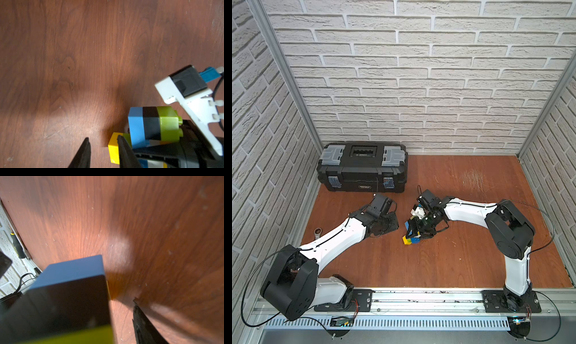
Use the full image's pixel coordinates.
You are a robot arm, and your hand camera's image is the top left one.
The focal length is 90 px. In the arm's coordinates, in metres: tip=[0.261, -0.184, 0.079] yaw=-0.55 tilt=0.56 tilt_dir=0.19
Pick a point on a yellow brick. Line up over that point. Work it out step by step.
Yellow brick: at (113, 146)
Going straight down, the gripper lands at: (89, 113)
Gap right in the picture ≈ 0.025 m
Gap up in the picture ≈ -0.040 m
Picture right, in the arm's axes = (cos(yaw), sin(yaw)) = (cos(-0.55), sin(-0.55)) = (0.853, -0.523)
Picture up, in the arm's axes = (-sin(yaw), cos(yaw)) = (0.523, 0.853)
Move = gap right × picture right + gap up × picture up = 0.025 × (0.853, -0.523) + (-0.040) × (0.523, 0.853) = (0.000, -0.047) m
Target = tip + move = (0.261, -0.184) + (0.000, -0.047) = (0.261, -0.231) m
Length of the move = √(0.000² + (-0.047)²) = 0.047 m
Already lined up (within 0.02 m)? 0.047 ≥ 0.02, so no
